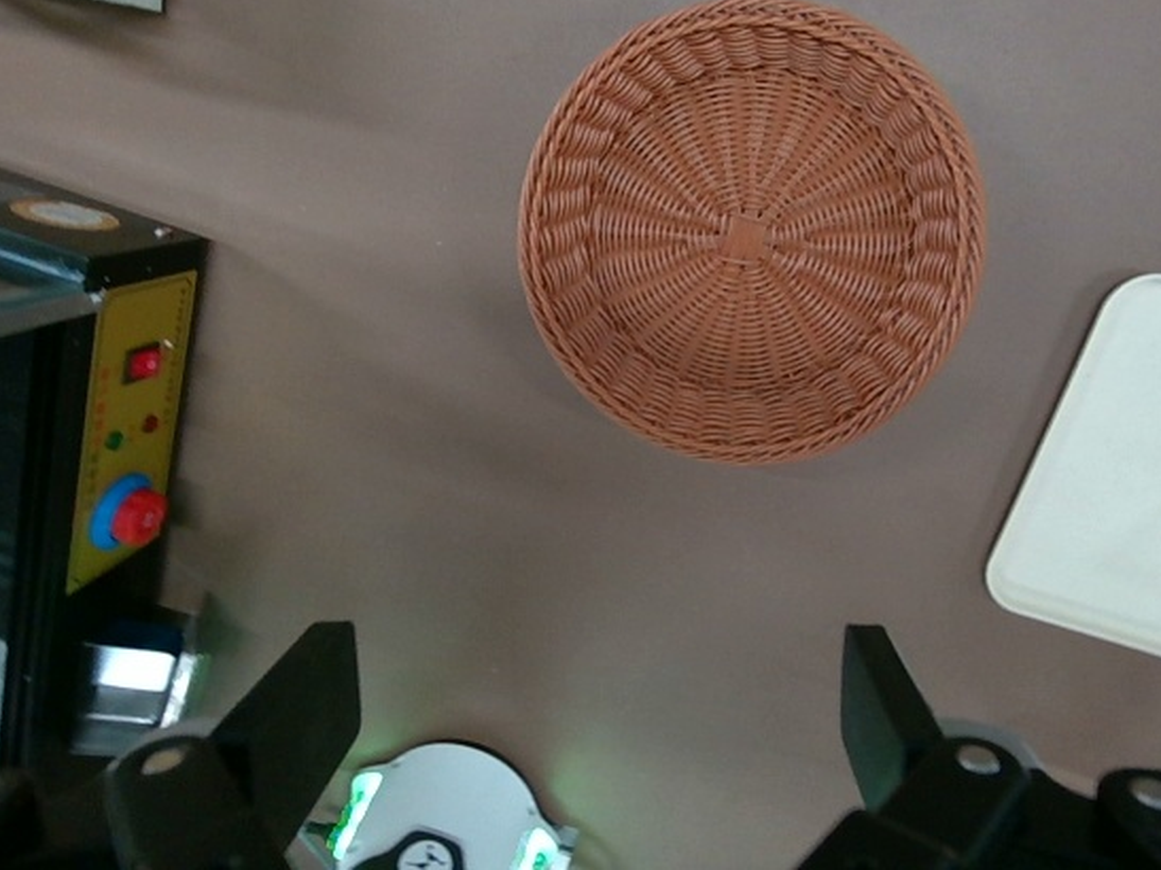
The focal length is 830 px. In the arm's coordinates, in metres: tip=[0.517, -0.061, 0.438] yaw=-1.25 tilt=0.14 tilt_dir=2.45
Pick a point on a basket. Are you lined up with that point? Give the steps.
Basket: pixel (752, 228)
Spot straight below the gripper: (717, 303)
Offset right in the picture ≈ 0.023 m
Offset up in the picture ≈ 0.051 m
Picture right, in the arm's axes = (cos(yaw), sin(yaw)) = (cos(-1.25), sin(-1.25)) = (0.315, -0.949)
Picture up, in the arm's axes = (-sin(yaw), cos(yaw)) = (0.949, 0.315)
Move = offset right × picture right + offset up × picture up = 0.023 × (0.315, -0.949) + 0.051 × (0.949, 0.315) = (0.056, -0.006) m
Goal = tip + move = (0.517, -0.061) + (0.056, -0.006) = (0.573, -0.067) m
Distance to move = √(0.056² + (-0.006)²) = 0.056 m
Lined up (within 0.02 m)? 0.056 ≥ 0.02, so no
